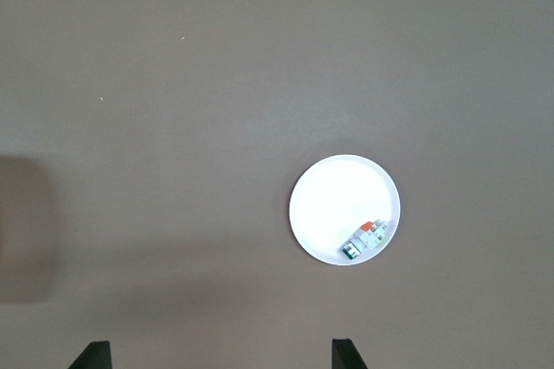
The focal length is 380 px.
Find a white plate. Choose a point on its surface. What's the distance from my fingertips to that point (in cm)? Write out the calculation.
Where the fingertips would meet: pixel (221, 347), depth ≈ 16.4 cm
White plate: pixel (346, 192), depth ≈ 63.0 cm
Ahead = object depth - fingertip depth = 63.0 - 16.4 = 46.6 cm
Right of the fingertips ≈ 17.9 cm
Down from the fingertips ≈ -9.1 cm
Straight-line distance = √(ahead² + right² + down²) = √(46.6² + 17.9² + (-9.1)²) = 50.7 cm
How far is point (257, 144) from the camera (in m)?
0.629
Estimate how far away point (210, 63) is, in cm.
61.6
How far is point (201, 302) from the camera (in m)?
0.655
